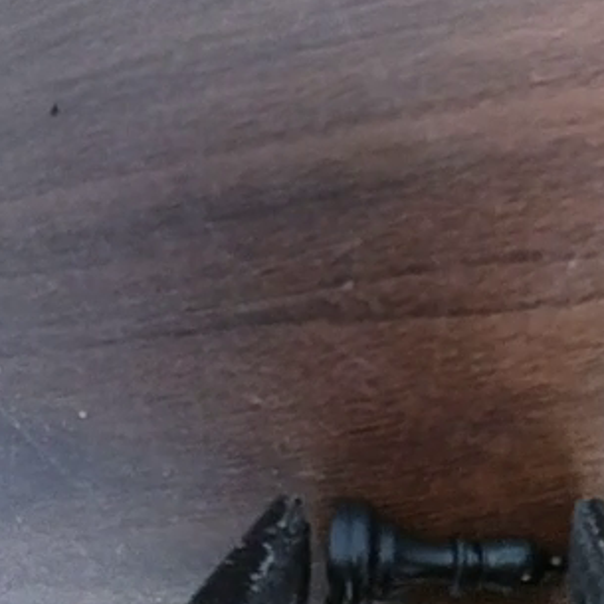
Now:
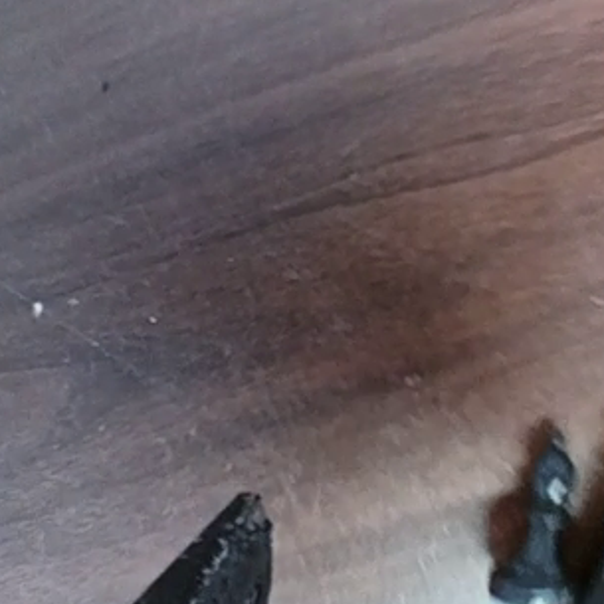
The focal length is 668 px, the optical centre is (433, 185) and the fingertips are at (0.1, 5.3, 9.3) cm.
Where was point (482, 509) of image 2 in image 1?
out of view
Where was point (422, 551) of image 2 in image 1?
out of view
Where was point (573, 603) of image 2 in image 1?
out of view
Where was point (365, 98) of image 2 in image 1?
[377, 179]
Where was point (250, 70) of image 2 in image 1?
[229, 118]
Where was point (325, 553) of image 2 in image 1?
out of view
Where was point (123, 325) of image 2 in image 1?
[49, 412]
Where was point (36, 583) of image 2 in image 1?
out of view
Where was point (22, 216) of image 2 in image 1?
out of view
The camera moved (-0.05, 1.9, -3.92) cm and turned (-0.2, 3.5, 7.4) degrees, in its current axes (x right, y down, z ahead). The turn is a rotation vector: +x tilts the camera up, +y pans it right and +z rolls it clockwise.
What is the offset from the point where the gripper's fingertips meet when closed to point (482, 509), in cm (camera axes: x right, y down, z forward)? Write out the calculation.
In image 1: out of view, so can't triangulate
Depth by eye ≈ 13.4 cm
Right of the camera ≈ 1.1 cm
Down from the camera ≈ 7.1 cm
Offset = (right, down, depth) - fingertips = (1.1, 7.1, 13.4) - (0.1, 5.3, 9.3) = (1.0, 1.8, 4.1) cm
Between the fingers? no
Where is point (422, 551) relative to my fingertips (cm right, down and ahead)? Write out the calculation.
In image 1: out of view, so can't triangulate
Depth by eye ≈ 13.4 cm
Right of the camera ≈ -0.2 cm
Down from the camera ≈ 8.2 cm
Offset = (right, down, depth) - fingertips = (-0.2, 8.2, 13.4) - (0.1, 5.3, 9.3) = (-0.3, 2.9, 4.1) cm
Between the fingers? no
